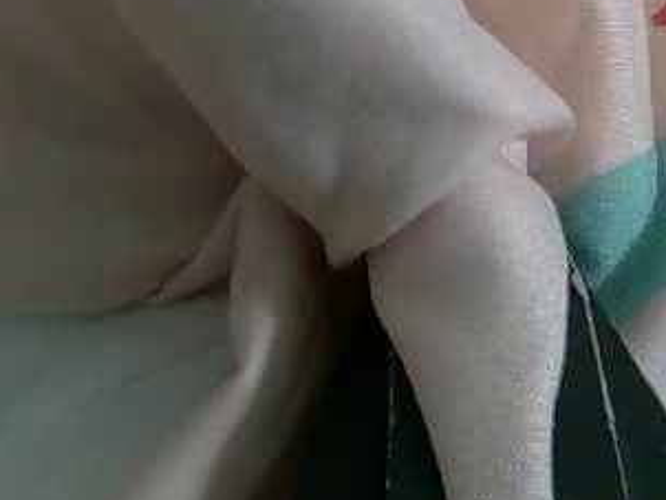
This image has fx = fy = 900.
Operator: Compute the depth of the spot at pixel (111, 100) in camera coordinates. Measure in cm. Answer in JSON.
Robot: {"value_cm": 8.9}
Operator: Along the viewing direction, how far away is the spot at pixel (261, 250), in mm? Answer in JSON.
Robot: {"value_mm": 79}
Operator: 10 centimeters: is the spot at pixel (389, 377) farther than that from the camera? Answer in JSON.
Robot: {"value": false}
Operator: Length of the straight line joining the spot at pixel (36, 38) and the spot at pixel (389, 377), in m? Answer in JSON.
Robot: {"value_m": 0.046}
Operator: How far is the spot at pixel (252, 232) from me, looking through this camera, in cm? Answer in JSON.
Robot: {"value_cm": 7.9}
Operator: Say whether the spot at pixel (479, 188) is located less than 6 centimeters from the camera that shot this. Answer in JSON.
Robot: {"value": false}
